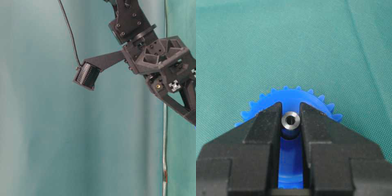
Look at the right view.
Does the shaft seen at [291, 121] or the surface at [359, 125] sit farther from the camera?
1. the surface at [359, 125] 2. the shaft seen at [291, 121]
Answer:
1
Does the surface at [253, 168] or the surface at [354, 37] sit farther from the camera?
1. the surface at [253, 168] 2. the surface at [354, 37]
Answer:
2
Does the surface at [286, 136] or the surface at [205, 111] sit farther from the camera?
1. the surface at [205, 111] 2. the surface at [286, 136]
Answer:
1
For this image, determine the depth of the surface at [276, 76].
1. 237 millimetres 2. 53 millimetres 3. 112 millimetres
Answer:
1
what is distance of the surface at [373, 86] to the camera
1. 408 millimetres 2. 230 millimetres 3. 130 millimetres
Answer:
2
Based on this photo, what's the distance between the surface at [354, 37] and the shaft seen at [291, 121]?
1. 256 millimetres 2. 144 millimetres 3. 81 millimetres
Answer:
2
